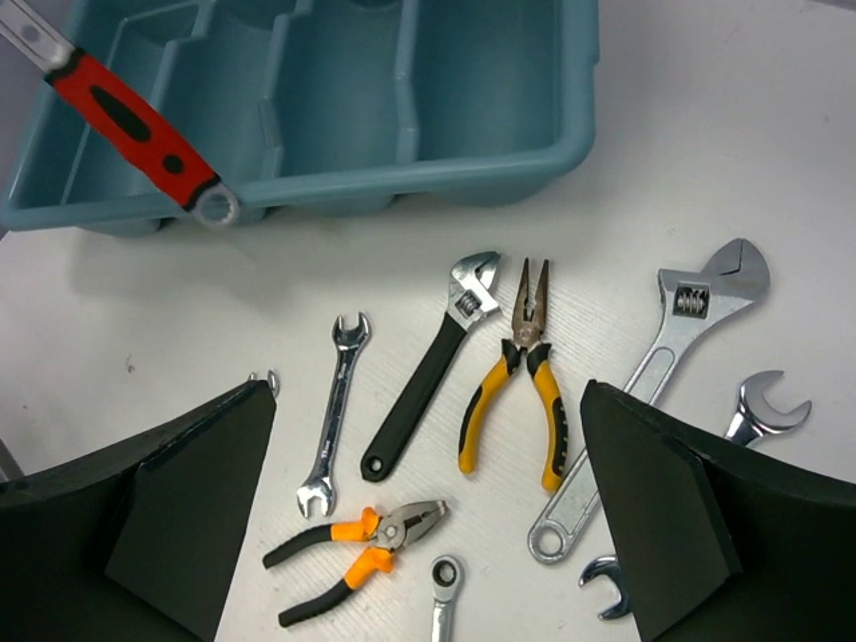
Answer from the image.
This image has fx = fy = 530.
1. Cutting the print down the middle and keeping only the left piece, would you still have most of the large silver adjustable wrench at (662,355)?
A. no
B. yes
A
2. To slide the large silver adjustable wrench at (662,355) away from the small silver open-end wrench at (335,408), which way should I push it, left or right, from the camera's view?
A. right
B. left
A
